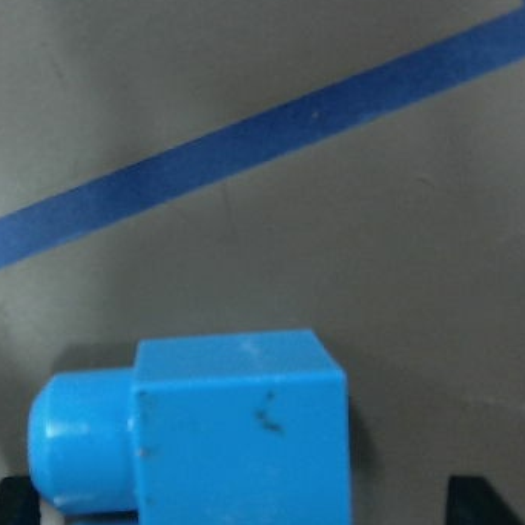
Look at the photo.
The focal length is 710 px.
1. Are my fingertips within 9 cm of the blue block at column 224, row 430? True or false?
True
